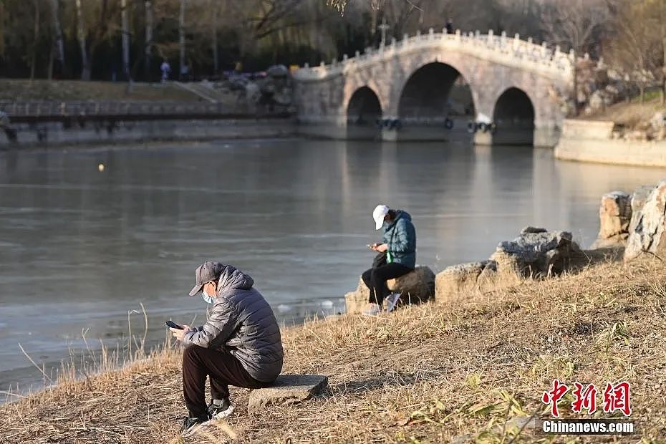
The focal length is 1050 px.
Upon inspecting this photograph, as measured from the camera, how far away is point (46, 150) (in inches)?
1518

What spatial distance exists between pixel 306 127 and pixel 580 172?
24879 mm

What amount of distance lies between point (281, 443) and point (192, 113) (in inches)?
1683

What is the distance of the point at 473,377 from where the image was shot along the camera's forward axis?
17.6ft

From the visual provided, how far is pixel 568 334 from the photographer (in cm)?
668

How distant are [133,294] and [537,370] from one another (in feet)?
27.8

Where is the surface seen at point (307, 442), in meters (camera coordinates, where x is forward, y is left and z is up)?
(5.06, 0.12, -1.07)

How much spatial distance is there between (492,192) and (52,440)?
2135cm

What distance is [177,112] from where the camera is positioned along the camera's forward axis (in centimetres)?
4662

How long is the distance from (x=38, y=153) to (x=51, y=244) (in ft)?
69.9

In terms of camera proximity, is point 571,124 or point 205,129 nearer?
point 571,124

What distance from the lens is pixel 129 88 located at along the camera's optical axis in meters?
48.1

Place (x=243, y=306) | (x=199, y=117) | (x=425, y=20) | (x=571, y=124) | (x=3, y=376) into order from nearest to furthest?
(x=243, y=306) < (x=3, y=376) < (x=571, y=124) < (x=199, y=117) < (x=425, y=20)

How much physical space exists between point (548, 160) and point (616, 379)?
33.7 meters

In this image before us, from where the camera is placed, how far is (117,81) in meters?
49.9

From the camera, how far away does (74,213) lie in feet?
70.0

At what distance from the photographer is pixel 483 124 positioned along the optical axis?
48.8 m

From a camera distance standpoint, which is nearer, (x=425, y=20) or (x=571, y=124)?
(x=571, y=124)

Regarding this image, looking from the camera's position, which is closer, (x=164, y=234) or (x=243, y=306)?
(x=243, y=306)

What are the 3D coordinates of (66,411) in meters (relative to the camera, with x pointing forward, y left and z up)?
(6.50, 1.65, -1.17)

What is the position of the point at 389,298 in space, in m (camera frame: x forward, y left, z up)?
(9.94, -0.54, -0.73)

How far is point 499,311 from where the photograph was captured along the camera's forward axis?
7.89 m

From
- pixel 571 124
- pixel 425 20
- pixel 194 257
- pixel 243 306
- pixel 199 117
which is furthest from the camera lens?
pixel 425 20
